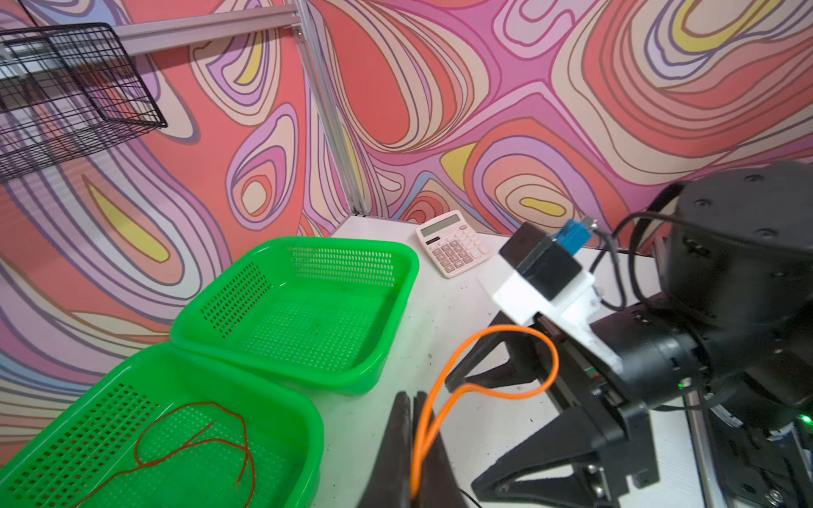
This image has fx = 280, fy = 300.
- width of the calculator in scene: 11.9 cm
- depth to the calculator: 61.1 cm
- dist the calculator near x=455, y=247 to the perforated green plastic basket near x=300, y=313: 34.2 cm
